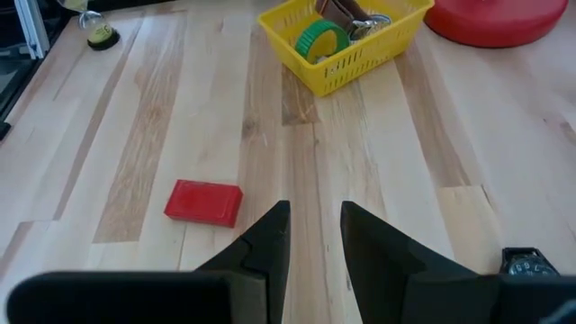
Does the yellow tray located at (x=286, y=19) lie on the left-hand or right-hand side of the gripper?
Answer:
Left
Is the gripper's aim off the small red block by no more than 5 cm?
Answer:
Nope
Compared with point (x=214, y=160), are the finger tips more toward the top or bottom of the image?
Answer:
Bottom
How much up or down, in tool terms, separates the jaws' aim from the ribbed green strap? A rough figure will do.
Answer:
Up 8 cm
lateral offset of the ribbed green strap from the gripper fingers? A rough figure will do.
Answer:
Right 2 cm
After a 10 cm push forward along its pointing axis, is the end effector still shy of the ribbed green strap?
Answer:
Yep
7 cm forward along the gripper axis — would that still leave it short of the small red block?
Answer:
Yep
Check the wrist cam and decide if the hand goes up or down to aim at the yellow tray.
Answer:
Up
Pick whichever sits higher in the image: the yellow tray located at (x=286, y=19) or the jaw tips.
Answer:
The yellow tray located at (x=286, y=19)
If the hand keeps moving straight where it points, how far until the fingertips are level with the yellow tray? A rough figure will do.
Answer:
28 cm
